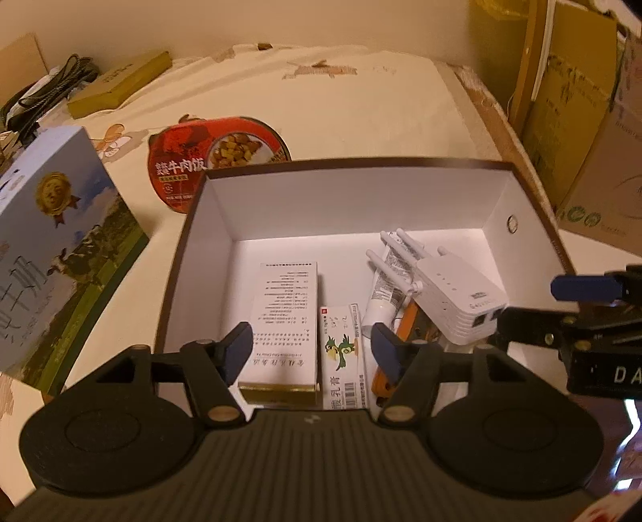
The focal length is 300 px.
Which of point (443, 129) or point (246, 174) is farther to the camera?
point (443, 129)

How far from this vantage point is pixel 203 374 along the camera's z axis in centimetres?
7.7

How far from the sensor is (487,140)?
1.589ft

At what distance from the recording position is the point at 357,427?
2.19 inches

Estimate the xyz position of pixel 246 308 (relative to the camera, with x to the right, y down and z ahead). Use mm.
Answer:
(-71, 58, 321)

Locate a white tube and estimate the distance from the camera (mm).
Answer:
[384, 289], 300 mm

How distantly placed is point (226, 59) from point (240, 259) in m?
0.83

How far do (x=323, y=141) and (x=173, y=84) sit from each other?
61.3cm

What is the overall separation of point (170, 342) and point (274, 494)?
0.19 metres

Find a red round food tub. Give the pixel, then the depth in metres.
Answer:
(209, 160), 0.362 metres

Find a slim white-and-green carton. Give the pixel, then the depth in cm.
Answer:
(341, 353), 25.9 cm

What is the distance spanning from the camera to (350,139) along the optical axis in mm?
502

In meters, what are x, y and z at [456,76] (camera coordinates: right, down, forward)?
(0.415, -0.513, 0.672)

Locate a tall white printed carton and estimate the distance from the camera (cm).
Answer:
[285, 321], 25.1 cm

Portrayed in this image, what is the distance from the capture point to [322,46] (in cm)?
82.1

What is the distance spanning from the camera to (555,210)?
1.325 feet

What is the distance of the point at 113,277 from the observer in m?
0.34

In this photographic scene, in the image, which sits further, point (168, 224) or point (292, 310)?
point (168, 224)

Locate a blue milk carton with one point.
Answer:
(52, 240)

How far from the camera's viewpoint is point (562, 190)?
0.38 metres

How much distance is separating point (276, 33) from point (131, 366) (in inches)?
42.53

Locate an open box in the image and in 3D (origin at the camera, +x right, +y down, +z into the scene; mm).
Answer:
(533, 224), at (230, -32, 246)

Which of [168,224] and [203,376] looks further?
[168,224]
